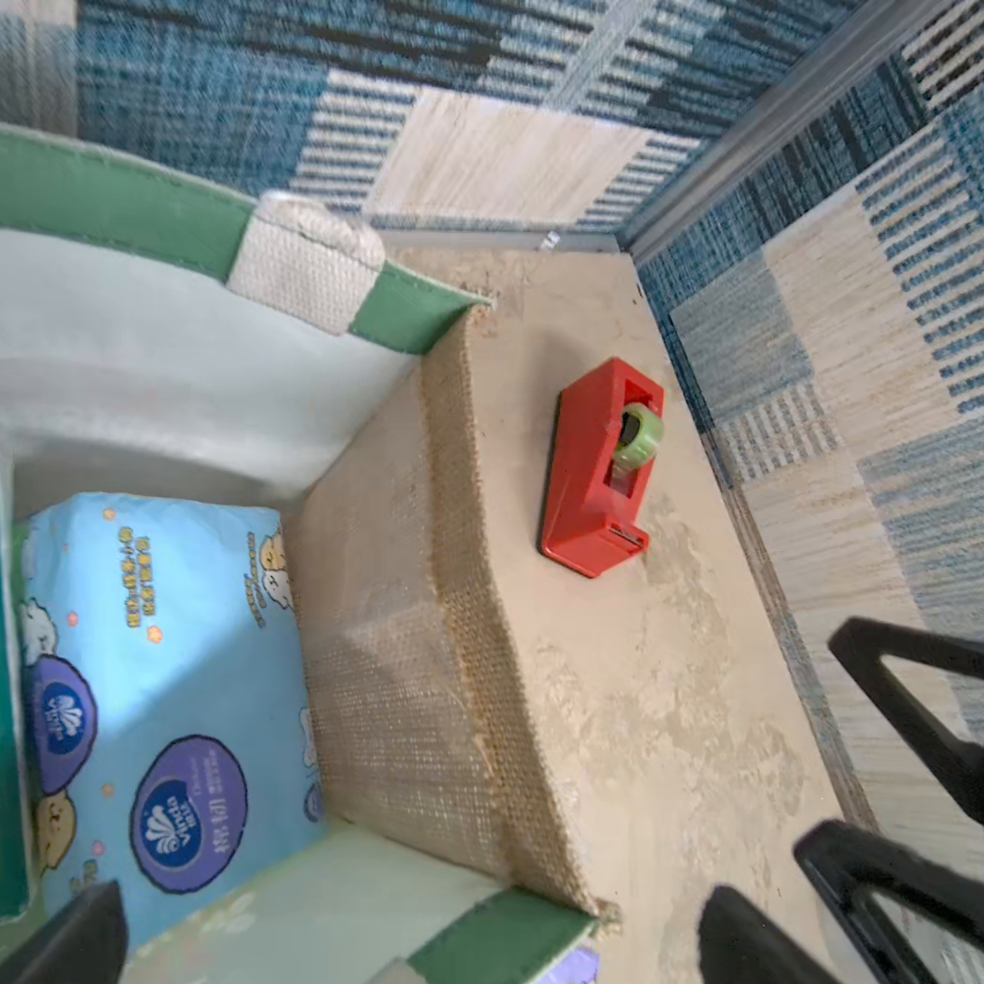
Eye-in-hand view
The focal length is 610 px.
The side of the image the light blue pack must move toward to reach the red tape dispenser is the right.
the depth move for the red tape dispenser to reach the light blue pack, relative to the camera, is closer
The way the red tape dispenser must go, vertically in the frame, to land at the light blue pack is down.
